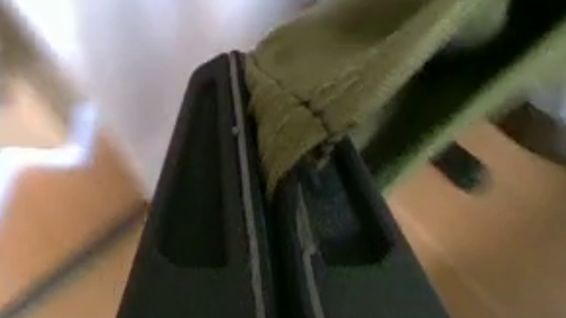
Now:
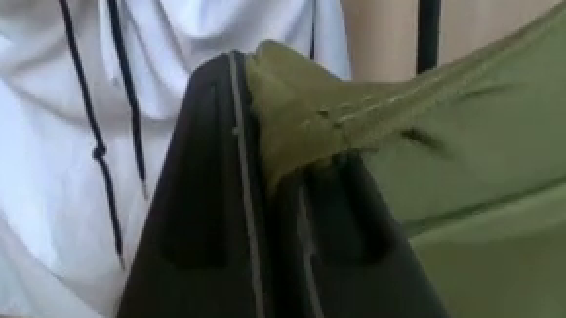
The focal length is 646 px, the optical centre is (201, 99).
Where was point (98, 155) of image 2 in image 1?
out of view
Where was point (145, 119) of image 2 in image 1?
out of view
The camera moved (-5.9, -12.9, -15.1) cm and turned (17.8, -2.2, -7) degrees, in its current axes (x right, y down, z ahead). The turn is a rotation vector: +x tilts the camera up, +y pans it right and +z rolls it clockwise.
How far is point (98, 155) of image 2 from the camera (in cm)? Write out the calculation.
In image 1: out of view, so can't triangulate
Depth by eye: about 45.3 cm
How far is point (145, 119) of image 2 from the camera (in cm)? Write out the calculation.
In image 1: out of view, so can't triangulate
Depth by eye: about 40.9 cm
